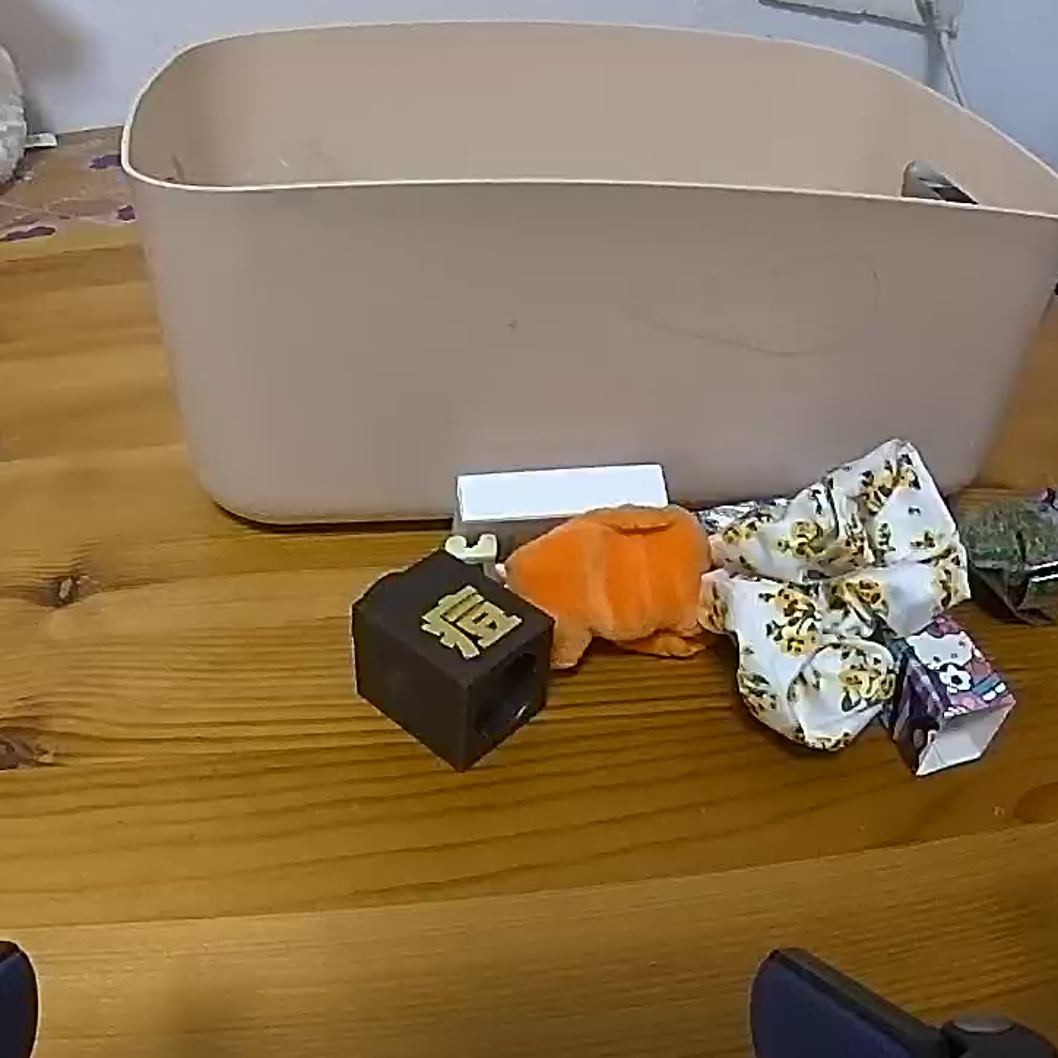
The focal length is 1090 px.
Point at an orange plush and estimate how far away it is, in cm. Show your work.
Location: (618, 575)
Opposite edges: (520, 595), (701, 575)
Span in the image = √((701 − 520)² + (595 − 575)²) = 182 px
Physical span ≈ 4.8 cm
Depth = focal length × physical span / span in the image = 1090 × 4.8 / 182 = 28.7 cm
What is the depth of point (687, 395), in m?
0.29
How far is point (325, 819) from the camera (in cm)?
25.9
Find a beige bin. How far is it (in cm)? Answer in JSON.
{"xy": [433, 250], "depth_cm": 25.4}
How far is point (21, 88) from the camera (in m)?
0.59
